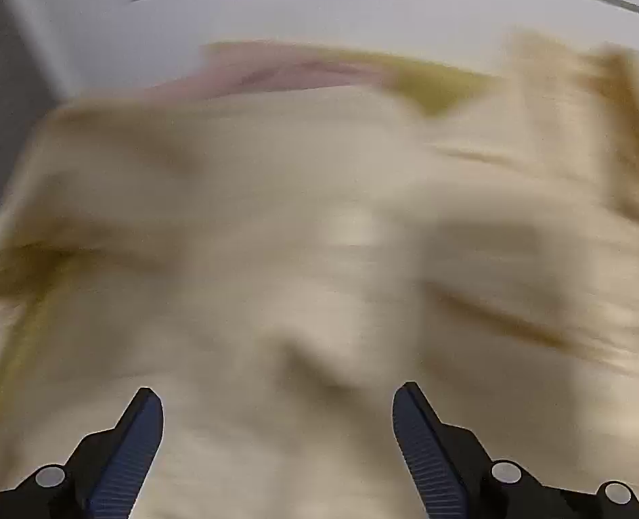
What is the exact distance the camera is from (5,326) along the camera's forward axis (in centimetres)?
25.3

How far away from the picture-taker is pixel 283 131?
251mm

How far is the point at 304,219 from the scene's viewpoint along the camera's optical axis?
23.2 centimetres

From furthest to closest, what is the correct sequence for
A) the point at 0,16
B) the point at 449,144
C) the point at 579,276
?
the point at 0,16, the point at 449,144, the point at 579,276

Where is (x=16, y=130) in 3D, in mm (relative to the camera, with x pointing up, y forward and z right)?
(368, 888, -797)

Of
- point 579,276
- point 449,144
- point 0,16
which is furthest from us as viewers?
point 0,16

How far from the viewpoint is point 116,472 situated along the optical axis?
0.073 meters

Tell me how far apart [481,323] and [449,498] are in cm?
13.9

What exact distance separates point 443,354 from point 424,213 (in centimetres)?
8.7

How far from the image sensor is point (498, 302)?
20.4 cm

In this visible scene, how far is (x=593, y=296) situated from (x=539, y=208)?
0.066 metres

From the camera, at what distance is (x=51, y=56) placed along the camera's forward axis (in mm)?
869

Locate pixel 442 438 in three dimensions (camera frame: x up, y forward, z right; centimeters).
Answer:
(-3.9, 8.6, 2.8)

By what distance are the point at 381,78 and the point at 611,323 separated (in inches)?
10.64

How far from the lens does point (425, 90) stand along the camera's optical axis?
1.122 ft

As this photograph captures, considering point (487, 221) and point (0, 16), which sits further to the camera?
point (0, 16)

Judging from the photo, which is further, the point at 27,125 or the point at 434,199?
the point at 27,125

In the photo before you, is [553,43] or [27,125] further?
[27,125]

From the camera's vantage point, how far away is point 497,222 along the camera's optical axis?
23.8cm

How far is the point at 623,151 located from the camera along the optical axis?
0.206m

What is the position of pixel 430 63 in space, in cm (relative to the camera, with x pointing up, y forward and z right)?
(17.6, 34.6, 10.3)

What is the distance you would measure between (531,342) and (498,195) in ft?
0.333

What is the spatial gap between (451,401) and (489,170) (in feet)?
0.538
